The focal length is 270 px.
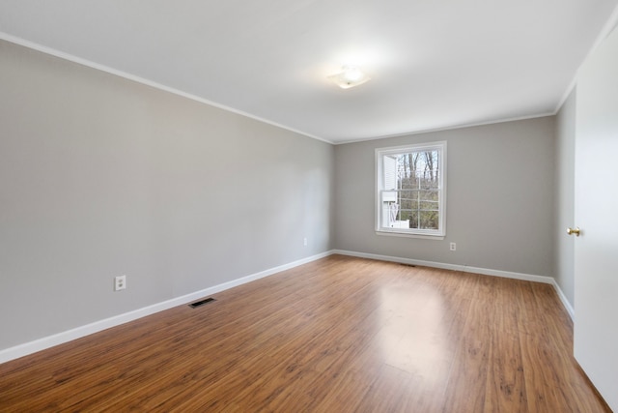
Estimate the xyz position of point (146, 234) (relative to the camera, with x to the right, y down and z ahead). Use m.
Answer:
(-1.63, 0.28, 2.66)

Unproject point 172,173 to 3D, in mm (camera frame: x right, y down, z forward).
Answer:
(-1469, -353, 2861)

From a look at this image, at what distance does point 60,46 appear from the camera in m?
2.05

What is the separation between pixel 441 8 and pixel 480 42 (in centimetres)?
57

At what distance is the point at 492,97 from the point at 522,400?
116 inches

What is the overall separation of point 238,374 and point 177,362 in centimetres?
50

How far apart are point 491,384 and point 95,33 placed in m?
3.57

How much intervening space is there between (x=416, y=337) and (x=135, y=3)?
10.2 feet

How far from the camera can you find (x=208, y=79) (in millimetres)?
2635

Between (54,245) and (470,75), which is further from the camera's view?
(470,75)

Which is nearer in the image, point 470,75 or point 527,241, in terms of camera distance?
point 470,75

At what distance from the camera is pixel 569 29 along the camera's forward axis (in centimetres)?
183

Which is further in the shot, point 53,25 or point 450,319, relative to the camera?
point 450,319

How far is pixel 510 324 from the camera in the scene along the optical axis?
248cm

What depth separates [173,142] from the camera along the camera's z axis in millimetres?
2867

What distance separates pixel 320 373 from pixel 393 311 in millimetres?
1264

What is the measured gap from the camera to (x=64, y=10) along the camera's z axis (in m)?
1.65

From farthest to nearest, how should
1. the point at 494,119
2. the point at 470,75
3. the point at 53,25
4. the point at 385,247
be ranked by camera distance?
the point at 385,247 → the point at 494,119 → the point at 470,75 → the point at 53,25

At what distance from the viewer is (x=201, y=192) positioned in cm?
313

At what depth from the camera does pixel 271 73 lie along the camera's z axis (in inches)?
98.6

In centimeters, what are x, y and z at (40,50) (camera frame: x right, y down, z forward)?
(-206, -119, 204)

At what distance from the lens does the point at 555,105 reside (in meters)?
3.34

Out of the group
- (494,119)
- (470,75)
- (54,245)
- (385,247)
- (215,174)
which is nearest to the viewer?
(54,245)
